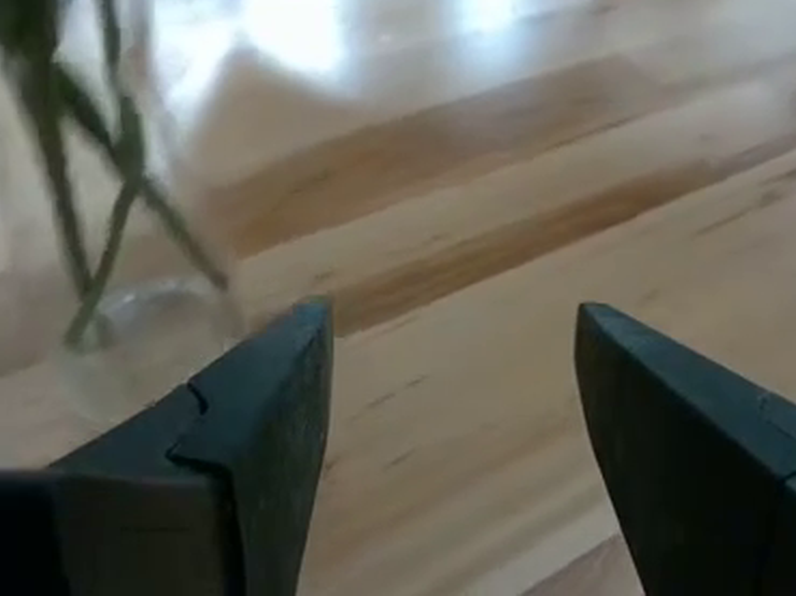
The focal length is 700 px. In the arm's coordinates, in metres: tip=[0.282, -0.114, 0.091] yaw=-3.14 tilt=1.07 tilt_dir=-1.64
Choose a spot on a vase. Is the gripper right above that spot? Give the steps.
Vase: pixel (24, 11)
Spot straight below the gripper: (391, 532)
Gap right in the picture ≈ -0.077 m
Gap up in the picture ≈ 0.044 m
Picture right, in the arm's axes = (cos(yaw), sin(yaw)) = (cos(-3.14), sin(-3.14)) = (-1.000, -0.002)
Picture up, in the arm's axes = (-sin(yaw), cos(yaw)) = (0.002, -1.000)
Move = gap right × picture right + gap up × picture up = -0.077 × (-1.000, -0.002) + 0.044 × (0.002, -1.000) = (0.077, -0.044) m
Target = tip + move = (0.282, -0.114) + (0.077, -0.044) = (0.359, -0.158) m
Distance to move = √(0.077² + (-0.044)²) = 0.089 m
Lined up (within 0.02 m)? 0.089 ≥ 0.02, so no
